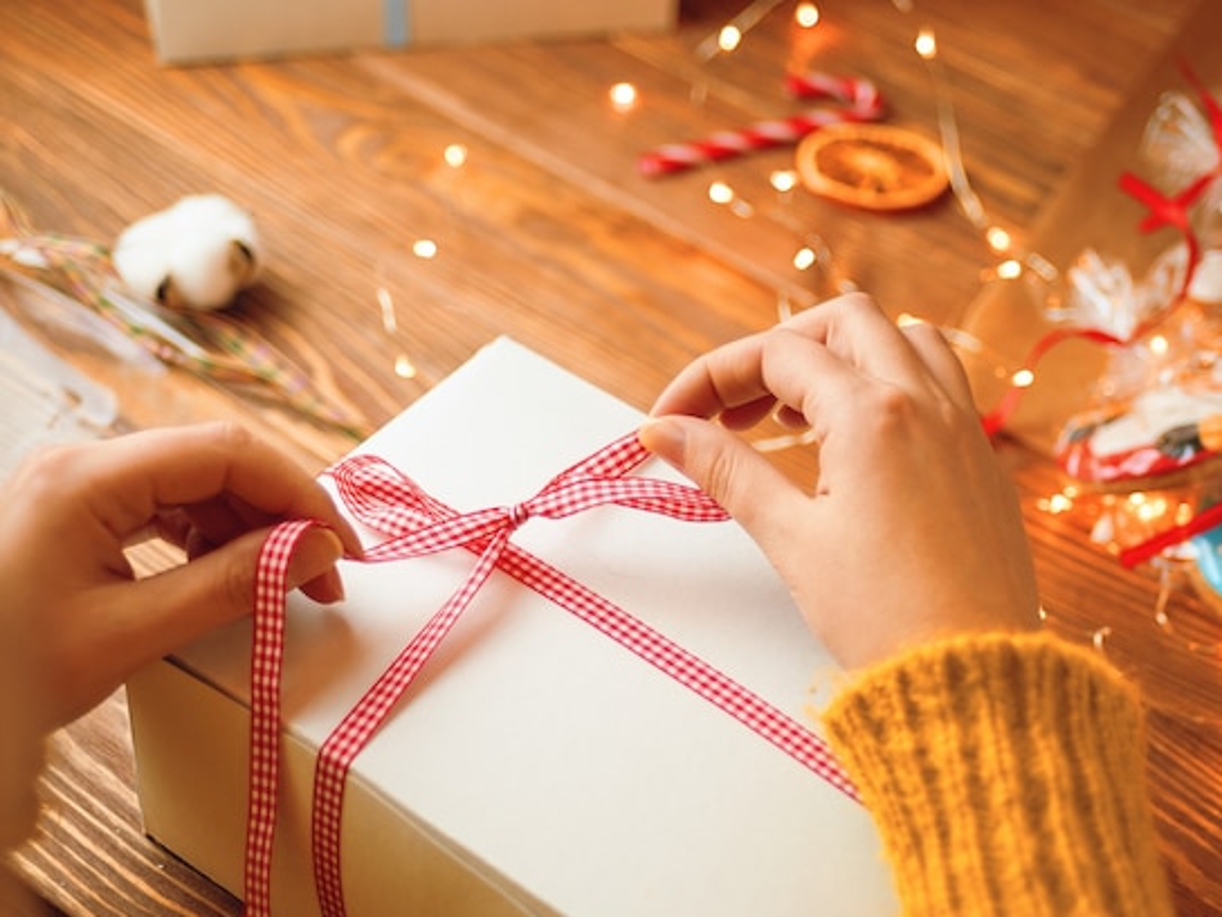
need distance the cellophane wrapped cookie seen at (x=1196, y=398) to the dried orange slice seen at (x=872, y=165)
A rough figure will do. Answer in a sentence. The distance of the cellophane wrapped cookie seen at (x=1196, y=398) from the dried orange slice seen at (x=872, y=165) is about 20 cm.
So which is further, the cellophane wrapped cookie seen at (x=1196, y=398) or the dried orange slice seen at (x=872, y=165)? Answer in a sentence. Given the cellophane wrapped cookie seen at (x=1196, y=398) and the dried orange slice seen at (x=872, y=165), the farther one from the lens is the dried orange slice.
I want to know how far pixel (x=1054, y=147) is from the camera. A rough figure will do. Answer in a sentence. Relative to the camera, pixel (x=1054, y=147) sits at a depth of 95 cm.
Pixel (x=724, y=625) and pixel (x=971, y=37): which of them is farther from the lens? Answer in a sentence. Between pixel (x=724, y=625) and pixel (x=971, y=37), the object deeper in the scene is pixel (x=971, y=37).
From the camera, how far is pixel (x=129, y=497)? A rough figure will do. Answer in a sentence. Pixel (x=129, y=497) has a depth from the camera of 59 cm.
